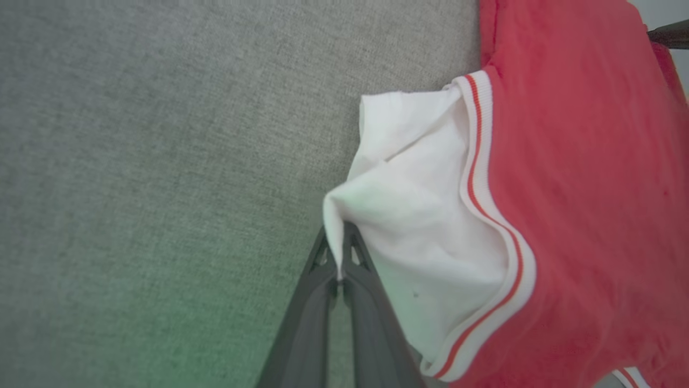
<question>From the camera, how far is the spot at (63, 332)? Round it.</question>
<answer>8 centimetres</answer>
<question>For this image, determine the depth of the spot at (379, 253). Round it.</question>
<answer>10 centimetres</answer>
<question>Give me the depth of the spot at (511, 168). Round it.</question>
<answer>12 centimetres</answer>
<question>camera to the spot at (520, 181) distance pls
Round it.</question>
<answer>12 centimetres</answer>
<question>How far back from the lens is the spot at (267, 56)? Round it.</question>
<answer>10 centimetres</answer>
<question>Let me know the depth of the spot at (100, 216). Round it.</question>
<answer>8 centimetres</answer>
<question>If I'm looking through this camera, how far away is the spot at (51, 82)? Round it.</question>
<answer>8 centimetres</answer>
